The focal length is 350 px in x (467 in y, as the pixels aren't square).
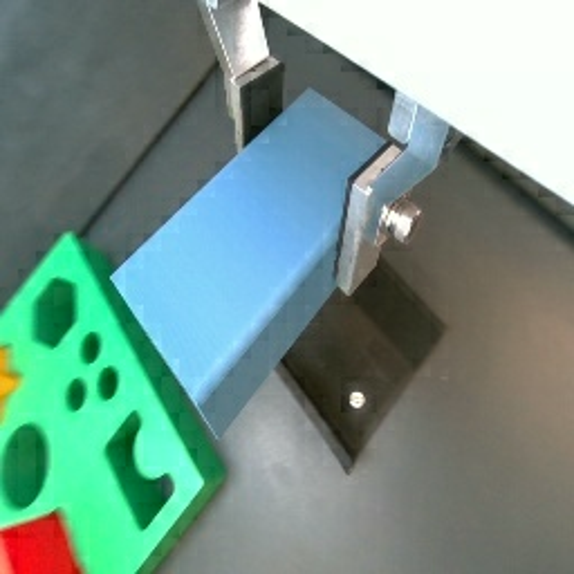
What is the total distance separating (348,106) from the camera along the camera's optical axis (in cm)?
35.7

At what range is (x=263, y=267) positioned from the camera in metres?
0.12

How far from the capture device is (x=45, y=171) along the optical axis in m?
0.36

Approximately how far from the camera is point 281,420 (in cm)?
30.8

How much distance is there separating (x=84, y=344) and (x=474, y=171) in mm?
371

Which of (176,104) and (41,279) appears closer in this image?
(41,279)

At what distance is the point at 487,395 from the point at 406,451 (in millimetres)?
72

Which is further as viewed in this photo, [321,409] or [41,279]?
[41,279]

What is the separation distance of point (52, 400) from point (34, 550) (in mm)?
91

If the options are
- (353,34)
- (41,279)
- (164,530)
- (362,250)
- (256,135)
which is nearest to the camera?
(353,34)

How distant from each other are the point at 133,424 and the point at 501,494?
0.974 feet

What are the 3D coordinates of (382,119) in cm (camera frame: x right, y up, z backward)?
(10.1, 12.6, -34.6)

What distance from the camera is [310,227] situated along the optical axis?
0.13 m

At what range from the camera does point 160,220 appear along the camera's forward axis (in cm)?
37.9

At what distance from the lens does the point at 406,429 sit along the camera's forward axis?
28.4 cm

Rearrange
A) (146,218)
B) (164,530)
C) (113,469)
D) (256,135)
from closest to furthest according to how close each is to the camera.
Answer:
1. (256,135)
2. (164,530)
3. (113,469)
4. (146,218)

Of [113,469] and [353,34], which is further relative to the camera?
[113,469]

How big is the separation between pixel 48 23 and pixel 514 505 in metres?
0.51

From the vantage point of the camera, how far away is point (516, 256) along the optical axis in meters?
0.29

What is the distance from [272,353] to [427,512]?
211 millimetres

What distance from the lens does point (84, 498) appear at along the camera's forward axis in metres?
0.28

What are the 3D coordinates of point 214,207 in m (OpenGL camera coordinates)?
(-0.025, 0.024, -0.135)

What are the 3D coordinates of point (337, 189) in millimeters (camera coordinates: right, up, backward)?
(22, 29, -137)
